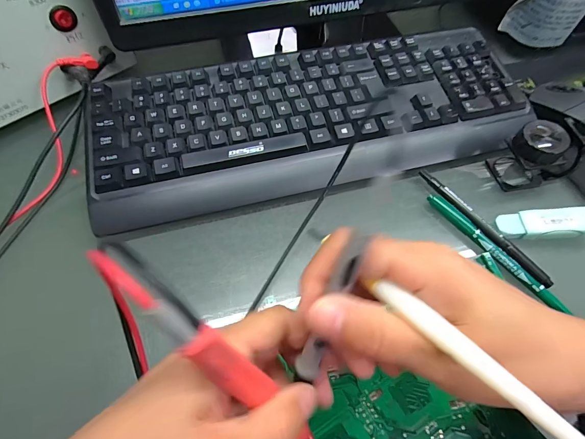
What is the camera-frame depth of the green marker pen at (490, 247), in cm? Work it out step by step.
Opposite edges: (429, 195), (562, 312)
Real span across the line of sight ≈ 15.0 cm
Span in the image = √((562 − 429)² + (312 − 195)²) = 177 px
Focal length ≈ 330 px
Distance = focal length × real span ÷ span in the image = 330 × 15.0 ÷ 177 = 28.0 cm
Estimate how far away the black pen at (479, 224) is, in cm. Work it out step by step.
Opposite edges: (420, 171), (552, 286)
Real span across the line of sight ≈ 15.3 cm
Span in the image = √((552 − 420)² + (286 − 171)²) = 175 px
Distance = focal length × real span ÷ span in the image = 330 × 15.3 ÷ 175 = 28.9 cm
